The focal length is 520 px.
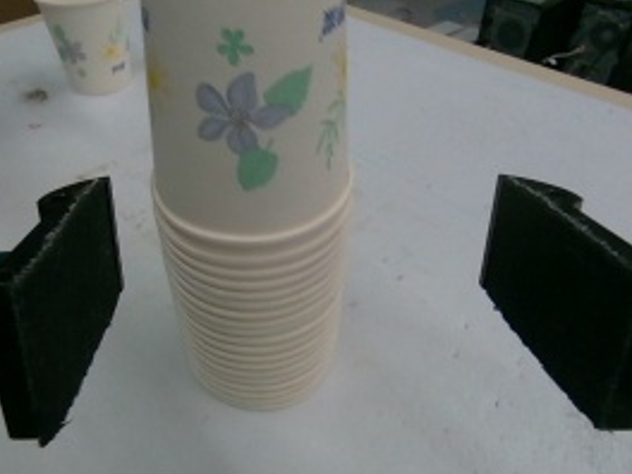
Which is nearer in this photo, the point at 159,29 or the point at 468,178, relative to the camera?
the point at 159,29

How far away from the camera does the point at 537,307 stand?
3.80 inches

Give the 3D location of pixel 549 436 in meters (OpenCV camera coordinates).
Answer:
(0.095, 0.082, 0.225)

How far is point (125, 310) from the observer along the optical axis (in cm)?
26.1

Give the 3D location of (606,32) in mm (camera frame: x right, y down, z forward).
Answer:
(814, -578, 1552)

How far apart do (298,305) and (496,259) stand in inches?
3.48

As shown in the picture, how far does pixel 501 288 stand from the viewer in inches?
4.24

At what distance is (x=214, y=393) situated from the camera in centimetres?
22.4

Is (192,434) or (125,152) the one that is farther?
(125,152)

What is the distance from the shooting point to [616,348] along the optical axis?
0.079 m

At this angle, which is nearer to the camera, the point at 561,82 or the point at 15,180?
the point at 15,180

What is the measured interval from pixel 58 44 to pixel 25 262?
1.341 feet

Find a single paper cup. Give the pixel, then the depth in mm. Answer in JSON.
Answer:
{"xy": [82, 29], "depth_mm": 391}

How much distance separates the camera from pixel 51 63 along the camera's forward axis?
48.0 cm

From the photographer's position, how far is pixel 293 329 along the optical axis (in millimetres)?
193

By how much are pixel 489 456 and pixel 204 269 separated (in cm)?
14.0

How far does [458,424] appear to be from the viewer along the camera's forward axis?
0.226 metres

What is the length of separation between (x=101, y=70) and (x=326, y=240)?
33.7 centimetres
